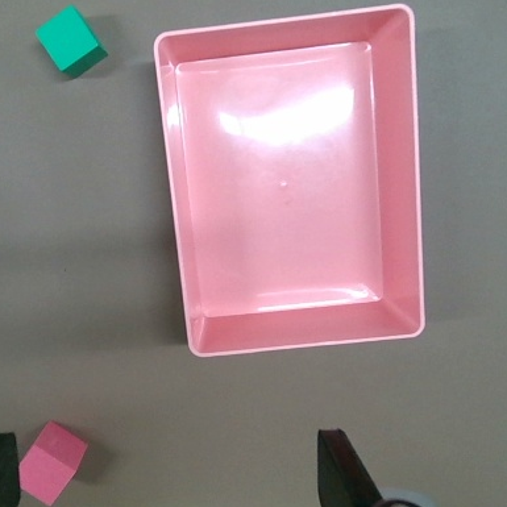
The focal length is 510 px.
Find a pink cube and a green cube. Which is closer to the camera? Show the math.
Pink cube: at (50, 461), depth ≈ 60.8 cm
Green cube: at (65, 36), depth ≈ 52.6 cm
Comparison: 52.6 < 60.8
Answer: green cube
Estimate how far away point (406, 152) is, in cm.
50.8
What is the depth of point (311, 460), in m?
0.66
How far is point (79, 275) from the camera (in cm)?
62.3
